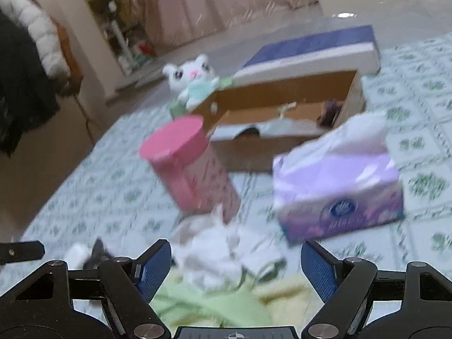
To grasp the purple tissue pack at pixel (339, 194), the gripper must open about 8 cm.
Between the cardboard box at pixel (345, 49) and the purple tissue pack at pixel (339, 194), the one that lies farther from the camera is the cardboard box.
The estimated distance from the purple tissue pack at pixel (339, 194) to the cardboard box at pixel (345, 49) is 47 cm.
